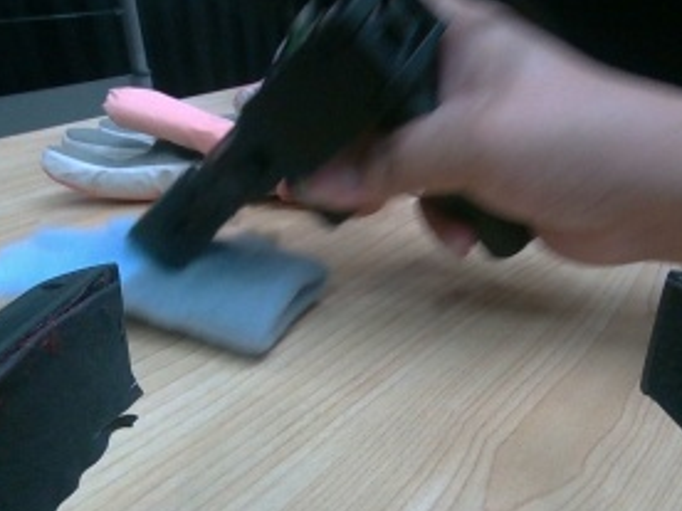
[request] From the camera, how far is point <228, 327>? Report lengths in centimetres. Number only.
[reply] 20.1
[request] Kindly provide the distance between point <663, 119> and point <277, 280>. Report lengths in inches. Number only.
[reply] 5.6
